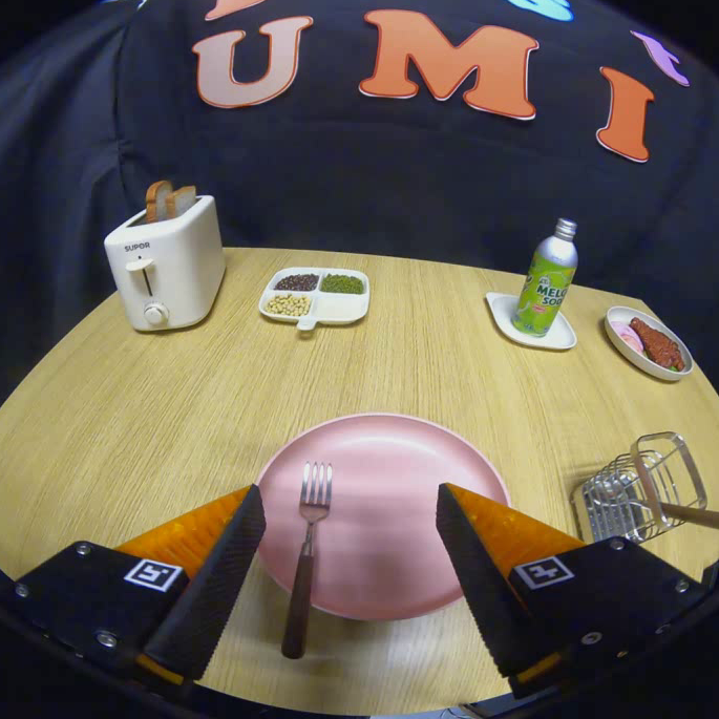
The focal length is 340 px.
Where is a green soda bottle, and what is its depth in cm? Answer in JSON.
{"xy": [550, 274], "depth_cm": 38.0}
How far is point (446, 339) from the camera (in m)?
0.44
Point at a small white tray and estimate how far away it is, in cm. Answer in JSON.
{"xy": [336, 308], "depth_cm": 46.4}
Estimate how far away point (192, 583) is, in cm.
6.5
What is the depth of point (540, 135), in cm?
47.0
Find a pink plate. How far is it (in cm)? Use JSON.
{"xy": [397, 455], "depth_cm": 29.0}
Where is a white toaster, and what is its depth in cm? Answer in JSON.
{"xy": [168, 260], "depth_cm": 35.8}
